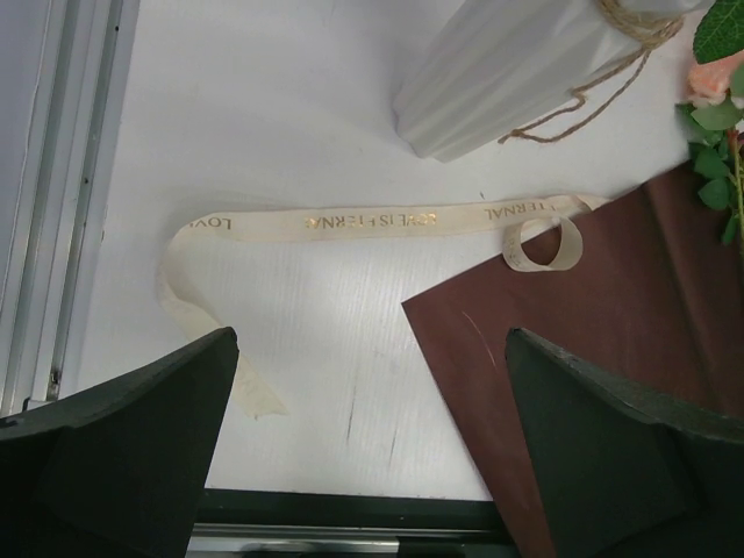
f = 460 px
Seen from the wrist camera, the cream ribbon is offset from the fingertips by 13.1 cm right.
